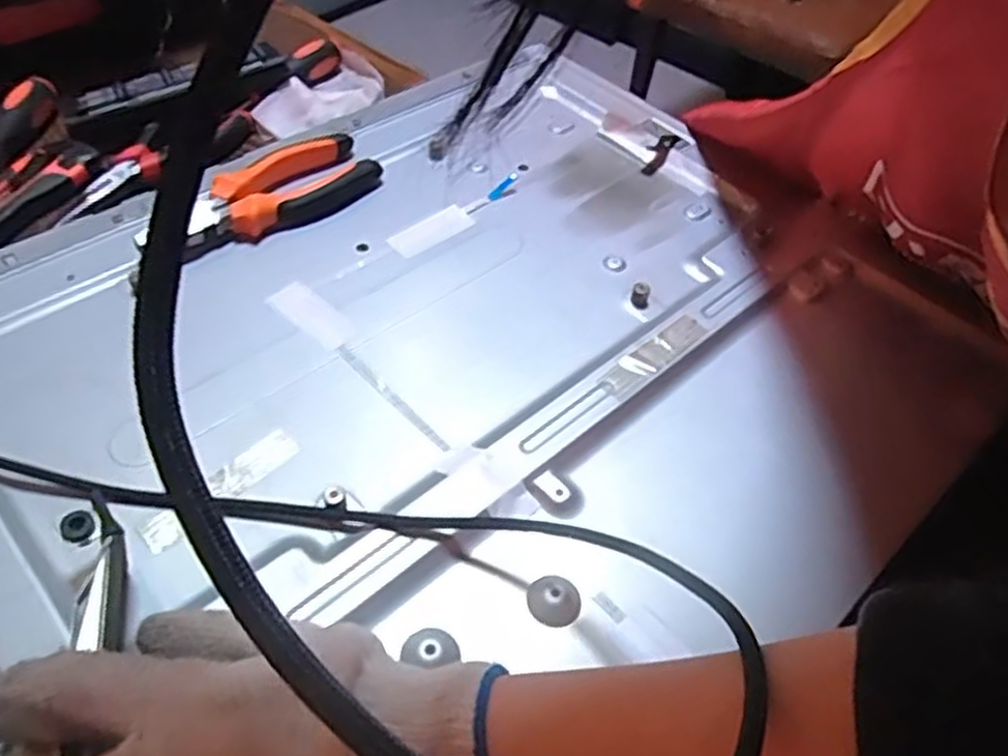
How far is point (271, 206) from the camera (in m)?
0.472
